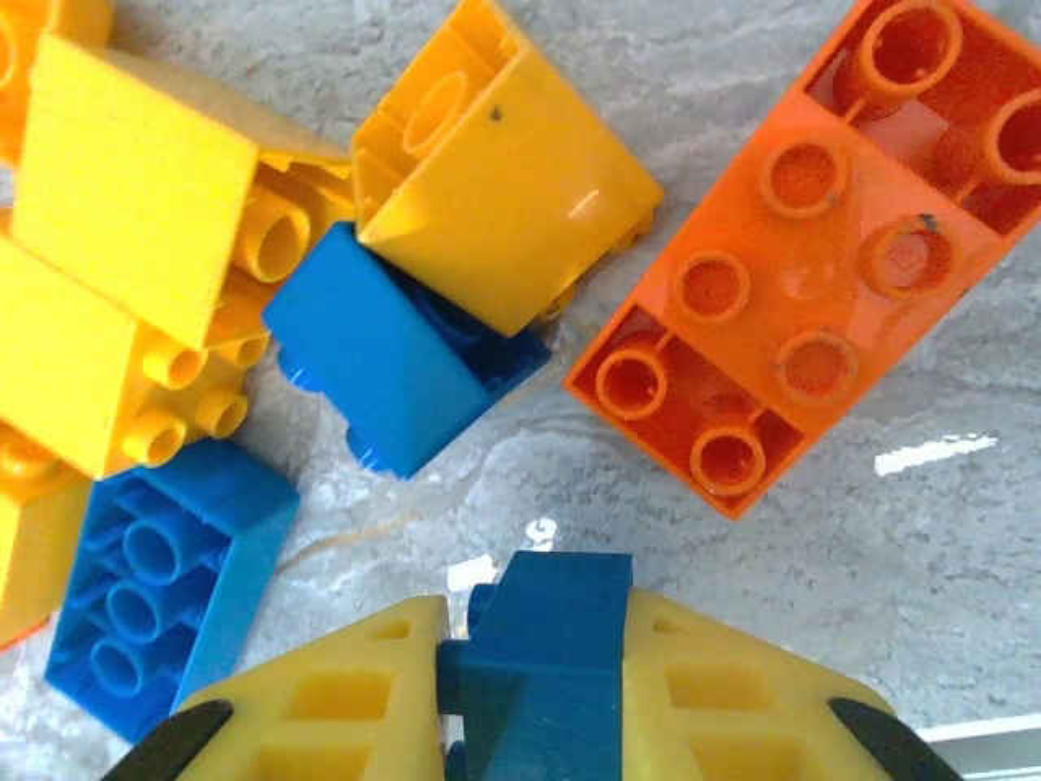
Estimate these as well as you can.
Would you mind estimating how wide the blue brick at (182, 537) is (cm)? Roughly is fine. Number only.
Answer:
4
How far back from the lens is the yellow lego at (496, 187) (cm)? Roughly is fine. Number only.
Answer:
8
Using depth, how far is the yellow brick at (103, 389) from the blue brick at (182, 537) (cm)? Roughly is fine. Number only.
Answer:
3
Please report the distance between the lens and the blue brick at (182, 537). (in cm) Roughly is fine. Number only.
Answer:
12
